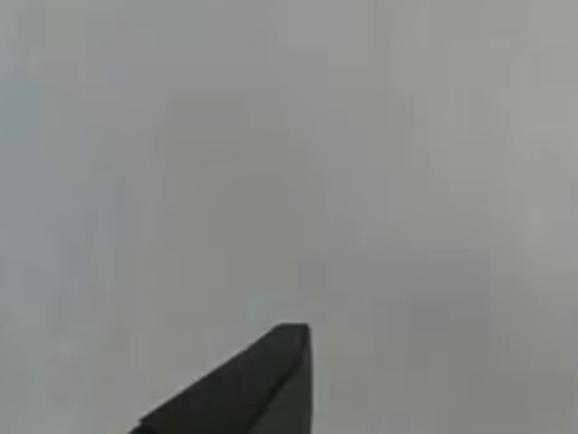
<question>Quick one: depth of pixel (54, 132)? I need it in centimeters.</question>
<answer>19.8 centimeters</answer>
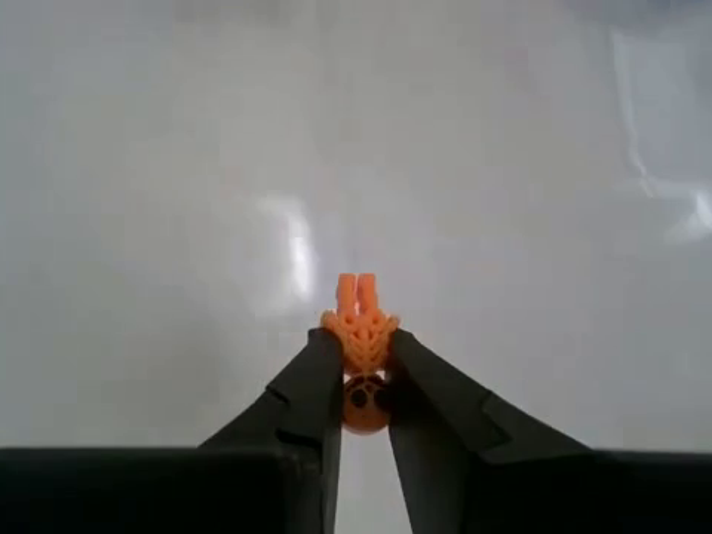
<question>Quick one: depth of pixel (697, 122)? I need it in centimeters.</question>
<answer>34.9 centimeters</answer>
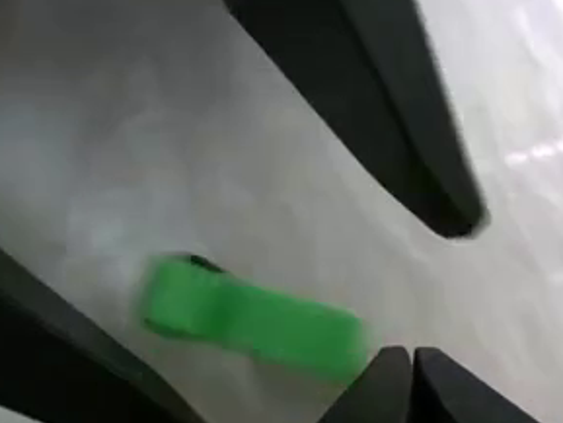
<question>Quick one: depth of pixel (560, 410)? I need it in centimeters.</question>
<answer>11.8 centimeters</answer>
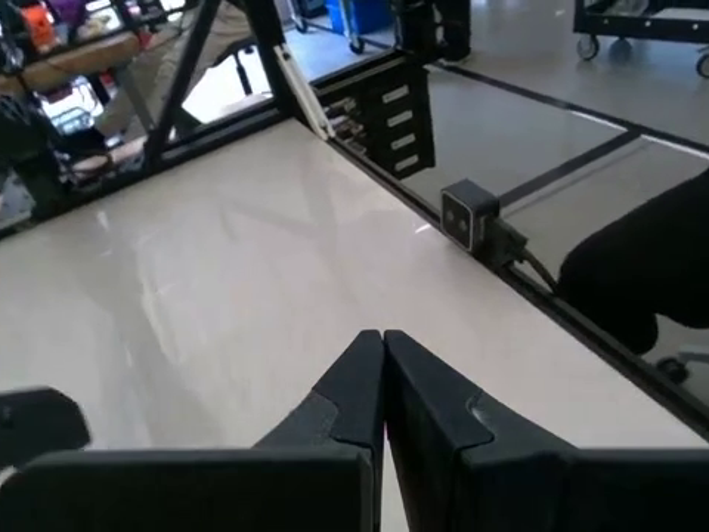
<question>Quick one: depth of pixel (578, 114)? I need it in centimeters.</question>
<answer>200.1 centimeters</answer>
